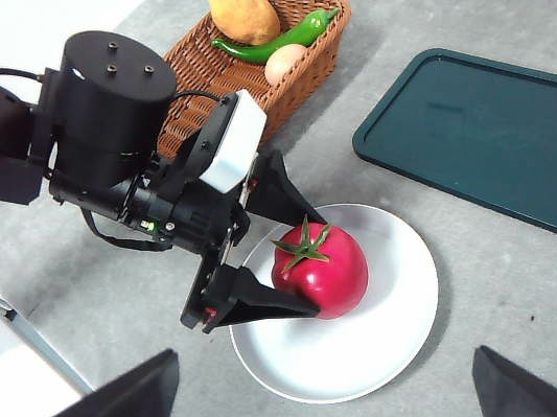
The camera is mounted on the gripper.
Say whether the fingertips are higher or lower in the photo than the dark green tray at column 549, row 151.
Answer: lower
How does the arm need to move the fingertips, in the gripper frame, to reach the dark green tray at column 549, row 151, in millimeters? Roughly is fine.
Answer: 202 to the right / 0 up / 328 forward
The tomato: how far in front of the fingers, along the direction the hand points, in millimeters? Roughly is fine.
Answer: 225
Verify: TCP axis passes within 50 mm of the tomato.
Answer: no
